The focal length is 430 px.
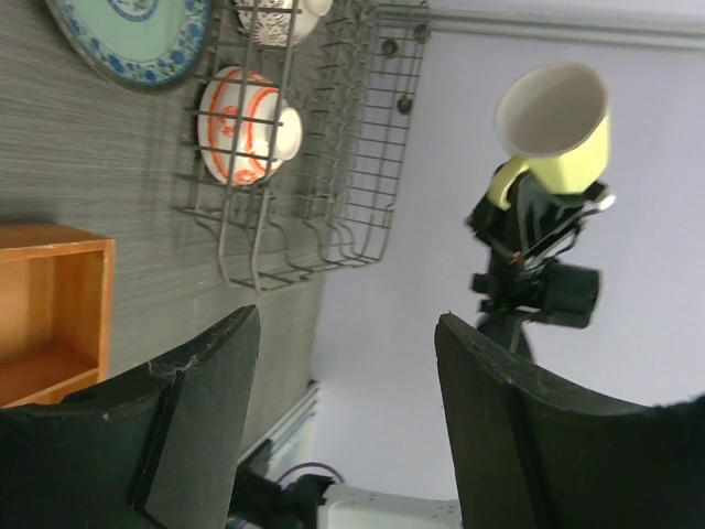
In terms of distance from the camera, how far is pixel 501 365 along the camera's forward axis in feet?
0.309

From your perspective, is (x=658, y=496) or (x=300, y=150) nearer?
(x=658, y=496)

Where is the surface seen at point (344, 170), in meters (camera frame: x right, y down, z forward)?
(-0.015, -0.169, 0.761)

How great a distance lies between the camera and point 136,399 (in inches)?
2.74

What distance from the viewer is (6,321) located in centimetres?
26.6

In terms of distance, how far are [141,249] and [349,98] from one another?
0.466 meters

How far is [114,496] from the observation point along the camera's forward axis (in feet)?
0.207

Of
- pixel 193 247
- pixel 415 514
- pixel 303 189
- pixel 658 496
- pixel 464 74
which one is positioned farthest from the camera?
pixel 464 74

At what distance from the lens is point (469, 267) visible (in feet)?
2.592

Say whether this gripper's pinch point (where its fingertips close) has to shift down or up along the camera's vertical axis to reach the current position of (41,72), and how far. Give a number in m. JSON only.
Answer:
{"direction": "up", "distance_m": 0.133}

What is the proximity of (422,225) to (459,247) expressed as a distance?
0.261ft

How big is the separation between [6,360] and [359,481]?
808 millimetres

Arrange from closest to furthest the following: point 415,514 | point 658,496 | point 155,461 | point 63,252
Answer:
point 658,496
point 155,461
point 63,252
point 415,514

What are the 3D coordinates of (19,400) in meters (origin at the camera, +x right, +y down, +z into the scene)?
(-0.188, 0.076, 0.240)

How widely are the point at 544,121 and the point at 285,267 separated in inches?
16.01

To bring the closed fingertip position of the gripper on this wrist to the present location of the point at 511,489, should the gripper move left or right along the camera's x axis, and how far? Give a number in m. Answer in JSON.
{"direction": "right", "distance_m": 0.032}

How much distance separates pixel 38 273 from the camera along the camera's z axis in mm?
279

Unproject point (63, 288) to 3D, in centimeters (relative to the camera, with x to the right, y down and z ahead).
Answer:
(-19.5, 1.5, 28.7)

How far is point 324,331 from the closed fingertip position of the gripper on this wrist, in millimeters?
760

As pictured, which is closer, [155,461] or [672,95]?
[155,461]

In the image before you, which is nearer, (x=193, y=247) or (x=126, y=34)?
(x=126, y=34)

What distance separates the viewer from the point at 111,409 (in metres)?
0.060

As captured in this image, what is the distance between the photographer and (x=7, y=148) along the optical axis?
248 millimetres

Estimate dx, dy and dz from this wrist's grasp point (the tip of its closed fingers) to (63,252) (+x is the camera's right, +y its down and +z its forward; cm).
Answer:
(-16.4, -2.4, 9.5)

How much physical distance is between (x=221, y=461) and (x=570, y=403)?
82 millimetres

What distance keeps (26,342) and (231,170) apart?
19.0cm

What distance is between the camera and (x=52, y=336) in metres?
0.297
